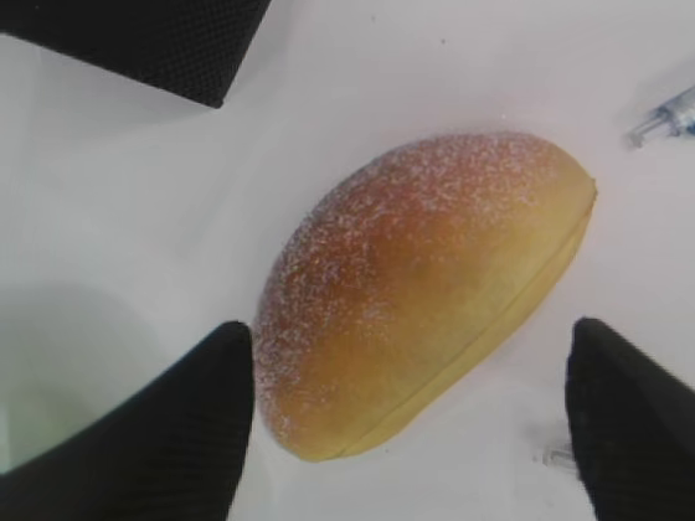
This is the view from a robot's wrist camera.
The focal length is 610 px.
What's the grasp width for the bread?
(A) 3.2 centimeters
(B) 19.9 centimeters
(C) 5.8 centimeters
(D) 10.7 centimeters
(C) 5.8 centimeters
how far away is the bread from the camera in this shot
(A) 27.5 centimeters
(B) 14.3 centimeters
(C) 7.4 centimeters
(B) 14.3 centimeters
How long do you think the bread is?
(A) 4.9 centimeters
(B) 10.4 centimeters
(B) 10.4 centimeters
